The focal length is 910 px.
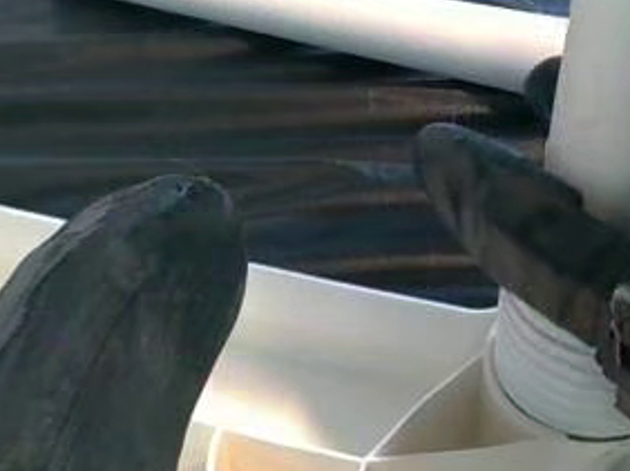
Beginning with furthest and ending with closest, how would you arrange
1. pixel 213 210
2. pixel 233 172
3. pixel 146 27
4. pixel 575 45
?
1. pixel 146 27
2. pixel 233 172
3. pixel 575 45
4. pixel 213 210

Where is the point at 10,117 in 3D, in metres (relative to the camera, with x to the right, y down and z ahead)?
(-0.127, -0.051, 0.399)

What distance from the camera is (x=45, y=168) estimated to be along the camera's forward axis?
0.369 metres

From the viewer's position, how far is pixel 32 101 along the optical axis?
0.407 meters

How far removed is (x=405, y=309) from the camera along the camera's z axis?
0.260m

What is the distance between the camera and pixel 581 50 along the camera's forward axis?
18.8 centimetres

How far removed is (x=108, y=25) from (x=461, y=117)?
186 millimetres

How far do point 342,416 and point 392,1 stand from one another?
8.96 inches

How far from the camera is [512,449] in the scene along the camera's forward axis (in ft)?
0.711

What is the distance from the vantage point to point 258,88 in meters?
0.416

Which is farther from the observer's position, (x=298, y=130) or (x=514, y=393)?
(x=298, y=130)

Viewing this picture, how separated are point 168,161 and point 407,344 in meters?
0.151

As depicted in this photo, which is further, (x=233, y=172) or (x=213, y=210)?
(x=233, y=172)

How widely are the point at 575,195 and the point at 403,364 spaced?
0.083 metres

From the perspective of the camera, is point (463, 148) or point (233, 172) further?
point (233, 172)

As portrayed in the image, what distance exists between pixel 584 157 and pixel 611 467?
8.0cm

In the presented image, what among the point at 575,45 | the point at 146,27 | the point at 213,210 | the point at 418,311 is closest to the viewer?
the point at 213,210

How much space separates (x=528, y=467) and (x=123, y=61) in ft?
0.954

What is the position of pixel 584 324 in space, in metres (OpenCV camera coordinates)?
(0.059, 0.020, 0.192)

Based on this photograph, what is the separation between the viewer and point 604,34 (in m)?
0.180

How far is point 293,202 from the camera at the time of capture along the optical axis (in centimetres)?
35.6

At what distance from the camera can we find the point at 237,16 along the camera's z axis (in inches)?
17.94

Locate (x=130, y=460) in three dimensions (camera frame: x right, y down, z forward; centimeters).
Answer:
(-1.5, 1.8, 7.8)
